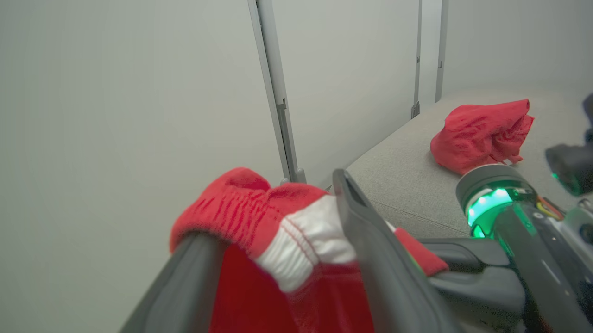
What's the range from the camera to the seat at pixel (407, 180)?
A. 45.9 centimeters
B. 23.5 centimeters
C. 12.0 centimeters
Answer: A
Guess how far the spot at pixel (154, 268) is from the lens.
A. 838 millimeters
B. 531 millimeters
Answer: B
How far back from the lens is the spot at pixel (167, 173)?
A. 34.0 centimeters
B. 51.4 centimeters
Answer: B
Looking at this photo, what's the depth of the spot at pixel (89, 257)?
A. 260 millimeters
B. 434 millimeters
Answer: B
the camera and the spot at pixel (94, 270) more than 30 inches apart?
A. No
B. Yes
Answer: A
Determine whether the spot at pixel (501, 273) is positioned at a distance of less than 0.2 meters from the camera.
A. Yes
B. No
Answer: A
